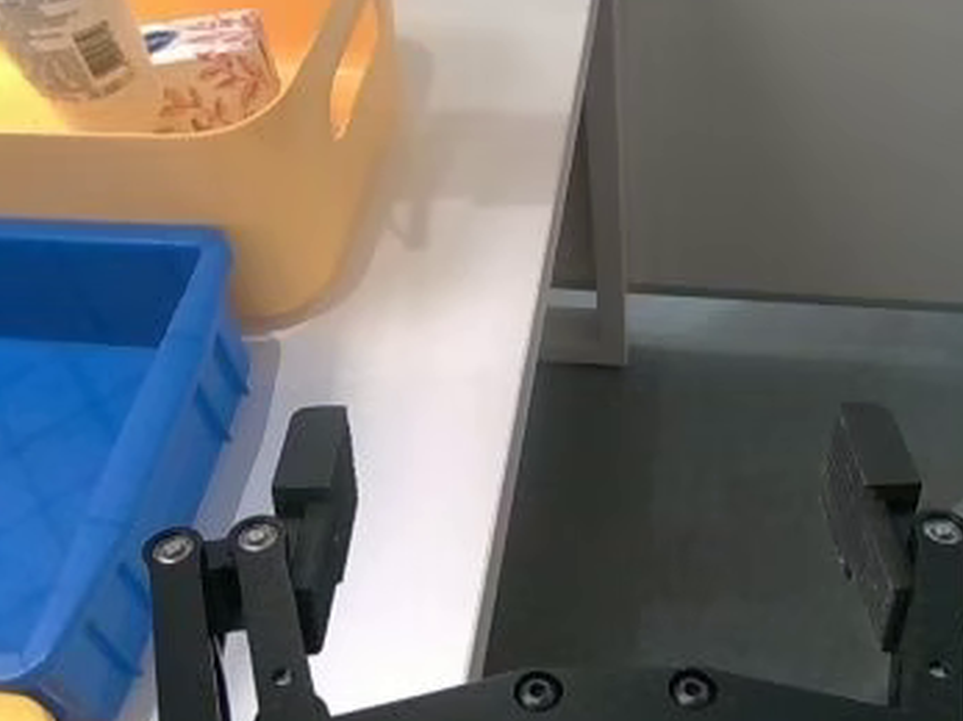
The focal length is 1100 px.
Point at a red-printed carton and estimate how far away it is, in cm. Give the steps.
Position in the image: (212, 67)
Edge pixels: (160, 80), (273, 63)
Apparent size = √((273 - 160)² + (80 - 63)²) = 114 px
Physical size ≈ 4.9 cm
Distance = focal length × physical size / apparent size = 1100 × 4.9 / 114 = 47.3 cm
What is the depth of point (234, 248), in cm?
42.4
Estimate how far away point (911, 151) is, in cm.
106.2
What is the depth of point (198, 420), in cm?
39.8
